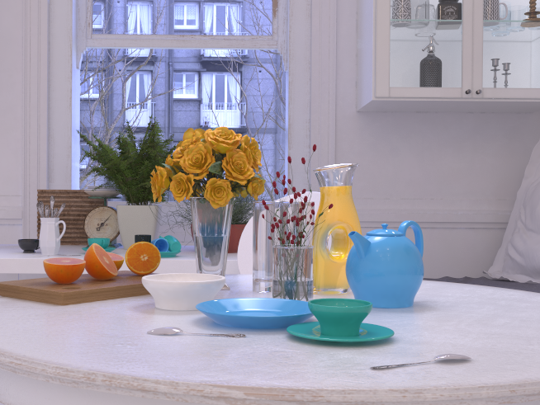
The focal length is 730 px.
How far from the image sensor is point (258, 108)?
6768 mm

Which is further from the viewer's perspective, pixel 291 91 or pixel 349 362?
pixel 291 91

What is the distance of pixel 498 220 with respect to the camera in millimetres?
3462

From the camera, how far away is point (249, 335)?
1.02 m

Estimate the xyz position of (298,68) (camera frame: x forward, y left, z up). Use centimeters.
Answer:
(347, -13, 63)

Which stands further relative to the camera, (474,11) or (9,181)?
(9,181)

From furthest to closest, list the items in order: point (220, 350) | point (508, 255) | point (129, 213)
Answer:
point (508, 255), point (129, 213), point (220, 350)

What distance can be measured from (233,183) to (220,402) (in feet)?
3.00

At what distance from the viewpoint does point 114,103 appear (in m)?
6.69

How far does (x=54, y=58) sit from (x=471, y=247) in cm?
215

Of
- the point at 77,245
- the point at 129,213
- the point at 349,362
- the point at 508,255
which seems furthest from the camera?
the point at 508,255

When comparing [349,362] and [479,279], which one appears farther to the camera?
[479,279]

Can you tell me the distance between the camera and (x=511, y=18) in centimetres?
308

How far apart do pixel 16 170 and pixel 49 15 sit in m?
0.75

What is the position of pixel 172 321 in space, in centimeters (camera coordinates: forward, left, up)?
(112, 15, -18)

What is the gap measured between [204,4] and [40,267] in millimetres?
1726

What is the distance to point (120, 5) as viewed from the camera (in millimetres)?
3532

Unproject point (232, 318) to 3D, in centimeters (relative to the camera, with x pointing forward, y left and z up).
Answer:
(105, 5, -17)

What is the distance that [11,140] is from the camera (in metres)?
3.36

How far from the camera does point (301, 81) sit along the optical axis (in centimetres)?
347

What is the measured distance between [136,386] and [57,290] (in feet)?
1.89

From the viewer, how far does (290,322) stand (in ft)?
3.51

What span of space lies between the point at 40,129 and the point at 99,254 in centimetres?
210
